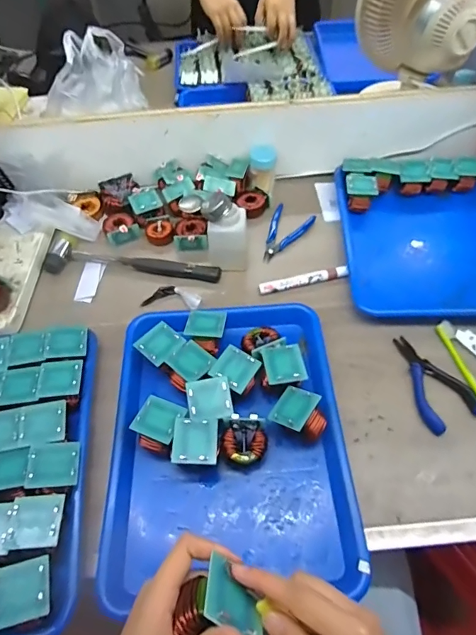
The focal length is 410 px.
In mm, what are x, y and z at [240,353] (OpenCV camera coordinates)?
(3, 43, 484)

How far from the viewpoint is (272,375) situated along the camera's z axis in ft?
1.54

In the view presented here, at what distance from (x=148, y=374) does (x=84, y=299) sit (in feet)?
0.57

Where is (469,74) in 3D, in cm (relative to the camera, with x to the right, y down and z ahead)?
(47.1, -49.6, 84.6)

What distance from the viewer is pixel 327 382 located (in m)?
0.48

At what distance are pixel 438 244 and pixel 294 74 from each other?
520 millimetres

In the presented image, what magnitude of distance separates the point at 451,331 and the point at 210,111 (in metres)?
0.49

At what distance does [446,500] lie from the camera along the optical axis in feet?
1.40

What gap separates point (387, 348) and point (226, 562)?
348 millimetres

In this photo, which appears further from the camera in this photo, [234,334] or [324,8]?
[324,8]

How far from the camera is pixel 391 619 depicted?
45.7cm

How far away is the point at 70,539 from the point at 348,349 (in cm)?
37.1

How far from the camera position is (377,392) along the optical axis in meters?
0.50

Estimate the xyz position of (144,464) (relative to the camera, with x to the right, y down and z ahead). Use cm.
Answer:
(-10.2, 16.1, 45.3)

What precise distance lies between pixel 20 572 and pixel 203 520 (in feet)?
0.55

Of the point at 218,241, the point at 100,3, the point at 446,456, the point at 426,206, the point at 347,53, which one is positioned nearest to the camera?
the point at 446,456

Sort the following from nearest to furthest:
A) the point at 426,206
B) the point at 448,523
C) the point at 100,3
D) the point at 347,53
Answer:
the point at 448,523, the point at 426,206, the point at 347,53, the point at 100,3

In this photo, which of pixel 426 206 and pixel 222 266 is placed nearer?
pixel 222 266

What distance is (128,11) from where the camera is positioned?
5.797 feet

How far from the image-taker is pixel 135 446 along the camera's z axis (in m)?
0.46

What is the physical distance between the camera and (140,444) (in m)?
0.46

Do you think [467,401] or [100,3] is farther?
[100,3]

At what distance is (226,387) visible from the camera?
0.46 m
